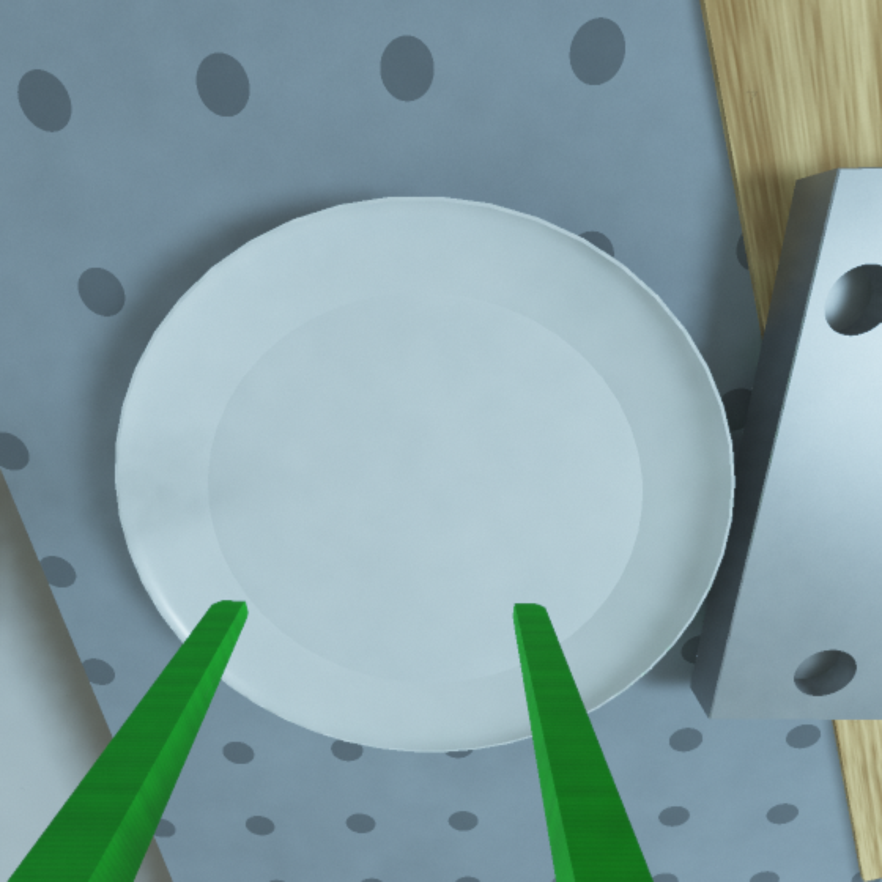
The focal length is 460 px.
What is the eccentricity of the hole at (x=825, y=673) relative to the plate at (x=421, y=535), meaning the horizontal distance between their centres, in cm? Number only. 17.2
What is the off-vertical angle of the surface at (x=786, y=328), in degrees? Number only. 0
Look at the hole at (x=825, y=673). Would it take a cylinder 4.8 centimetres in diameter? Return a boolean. False
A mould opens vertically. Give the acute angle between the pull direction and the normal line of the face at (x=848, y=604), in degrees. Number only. 0
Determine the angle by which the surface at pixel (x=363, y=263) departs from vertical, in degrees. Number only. 70
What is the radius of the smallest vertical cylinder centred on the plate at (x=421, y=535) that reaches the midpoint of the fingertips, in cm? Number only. 1.8
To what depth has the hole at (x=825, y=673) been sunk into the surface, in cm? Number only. 0.8
